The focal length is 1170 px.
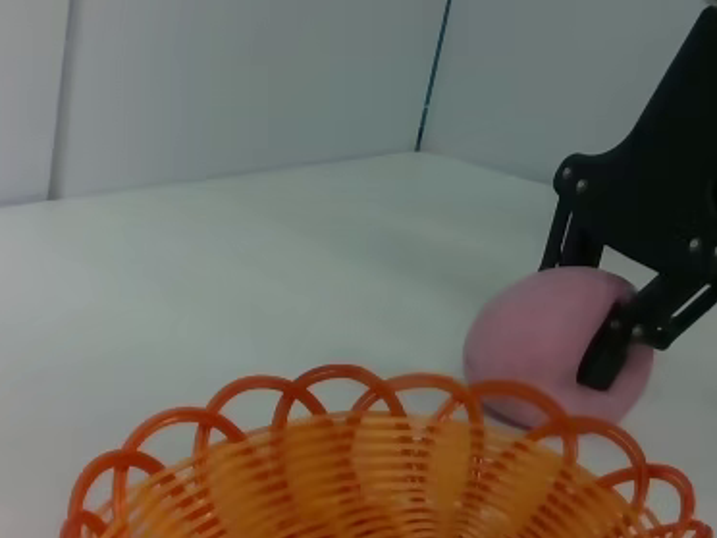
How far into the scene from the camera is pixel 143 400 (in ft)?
1.370

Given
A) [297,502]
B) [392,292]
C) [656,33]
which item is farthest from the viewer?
[656,33]

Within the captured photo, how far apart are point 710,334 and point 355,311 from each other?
20.5 cm

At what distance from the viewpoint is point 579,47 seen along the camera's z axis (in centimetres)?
89.8

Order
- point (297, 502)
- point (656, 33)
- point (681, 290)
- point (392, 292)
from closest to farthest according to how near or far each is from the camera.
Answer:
point (297, 502), point (681, 290), point (392, 292), point (656, 33)

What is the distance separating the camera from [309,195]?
0.747 metres

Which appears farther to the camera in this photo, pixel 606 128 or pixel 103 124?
pixel 606 128

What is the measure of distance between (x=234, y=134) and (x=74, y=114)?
143 millimetres

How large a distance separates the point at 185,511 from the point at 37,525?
49 millimetres

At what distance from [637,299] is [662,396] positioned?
115 millimetres

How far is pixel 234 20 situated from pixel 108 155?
118 millimetres

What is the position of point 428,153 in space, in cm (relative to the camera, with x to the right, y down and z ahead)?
(5.7, -9.4, 95.6)

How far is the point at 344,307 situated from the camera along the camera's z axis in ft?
1.821

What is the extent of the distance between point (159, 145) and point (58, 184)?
0.246 feet

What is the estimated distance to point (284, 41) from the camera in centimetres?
74.3

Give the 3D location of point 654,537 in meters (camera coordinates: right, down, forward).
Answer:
(0.077, 0.070, 0.311)

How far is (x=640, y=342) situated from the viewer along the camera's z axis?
0.432m

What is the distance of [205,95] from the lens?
692 mm

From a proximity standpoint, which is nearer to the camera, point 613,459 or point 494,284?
point 613,459

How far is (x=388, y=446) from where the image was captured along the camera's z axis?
35.4 centimetres

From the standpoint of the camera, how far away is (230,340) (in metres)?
0.486

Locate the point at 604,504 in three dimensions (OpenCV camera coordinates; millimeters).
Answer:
(69, 66, 334)
